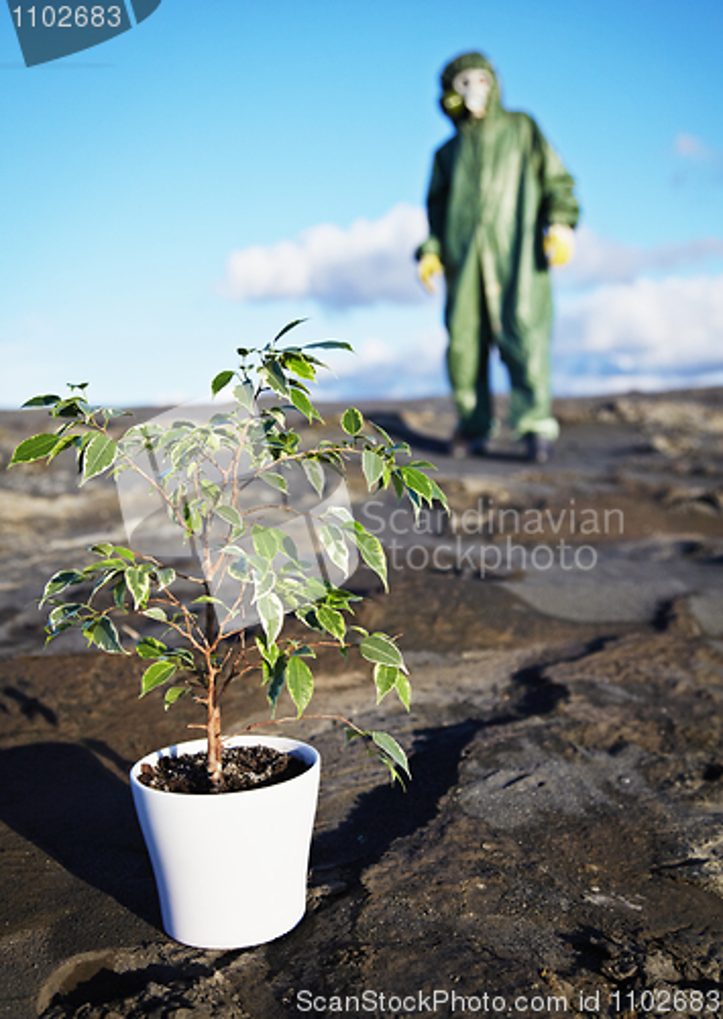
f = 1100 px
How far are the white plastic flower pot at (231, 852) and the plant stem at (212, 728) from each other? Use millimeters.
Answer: 86 mm
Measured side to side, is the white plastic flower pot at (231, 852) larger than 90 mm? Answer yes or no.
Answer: yes
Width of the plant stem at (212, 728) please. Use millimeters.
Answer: 9 mm
